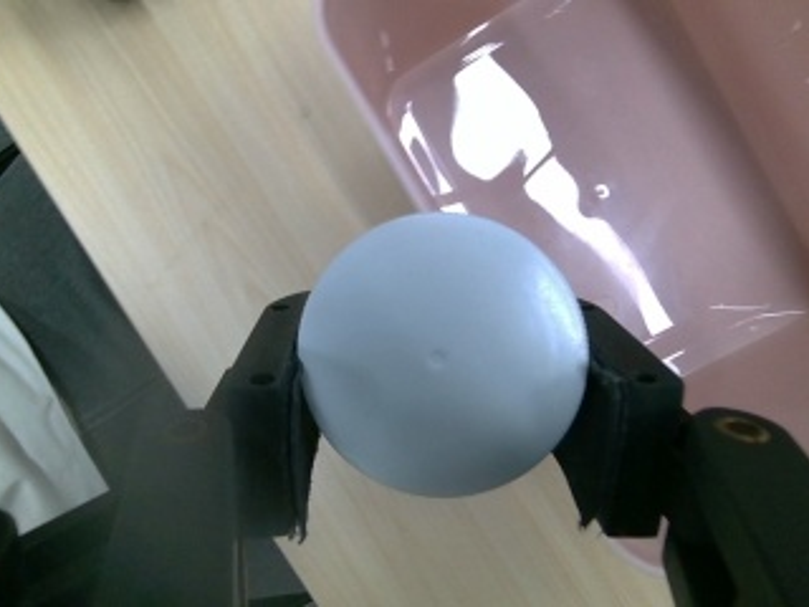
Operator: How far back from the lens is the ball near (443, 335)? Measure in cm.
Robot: 8.0 cm
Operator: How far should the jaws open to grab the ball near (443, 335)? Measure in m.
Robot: 0.043 m
